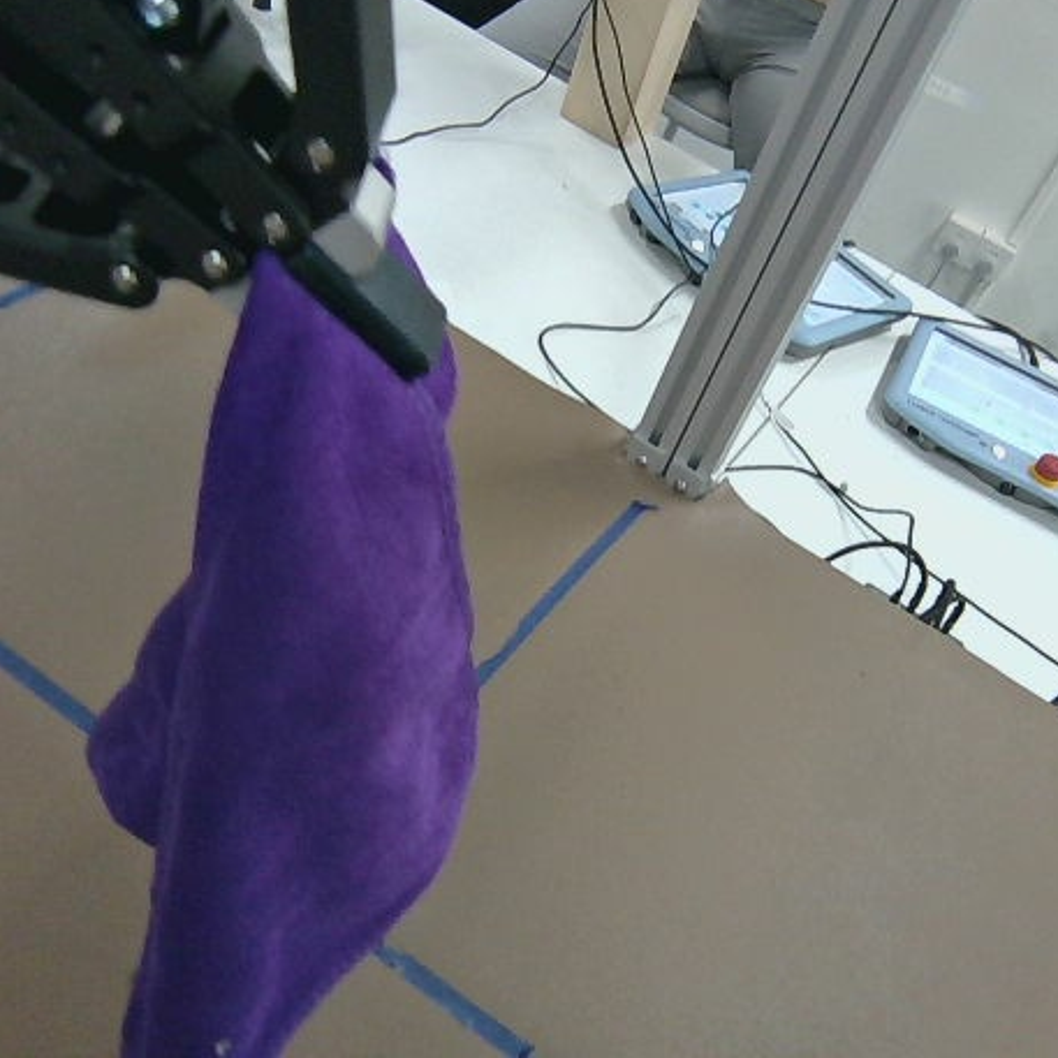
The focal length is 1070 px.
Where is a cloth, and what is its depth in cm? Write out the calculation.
Position in the image: (285, 744)
Opposite edges: (147, 638), (473, 752)
Size in pixels = sqrt((473 - 147)**2 + (752 - 638)**2) = 345 px
Physical size ~ 7.1 cm
Depth = focal length * physical size / size in pixels = 1070 * 7.1 / 345 = 22.0 cm
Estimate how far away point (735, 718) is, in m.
0.634
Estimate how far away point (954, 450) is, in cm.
106.4
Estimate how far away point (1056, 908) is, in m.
0.611
